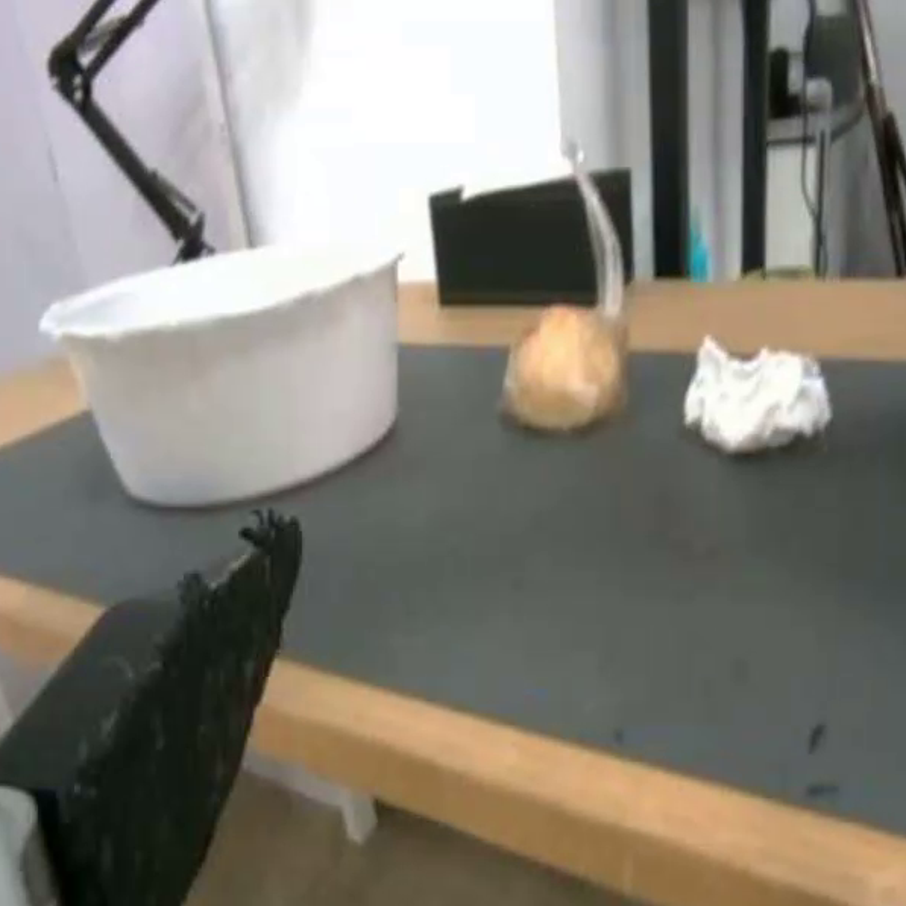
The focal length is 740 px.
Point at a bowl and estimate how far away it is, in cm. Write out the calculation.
Location: (237, 369)
Edge pixels: (90, 408), (396, 340)
Size in the image = √((396 − 90)² + (408 − 340)²) = 313 px
True size ≈ 19.1 cm
Depth = focal length × true size / size in the image = 740 × 19.1 / 313 = 45.2 cm
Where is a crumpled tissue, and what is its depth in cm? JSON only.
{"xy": [758, 396], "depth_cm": 44.0}
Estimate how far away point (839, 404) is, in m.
0.49
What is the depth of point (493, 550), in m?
0.38
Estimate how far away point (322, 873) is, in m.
1.25
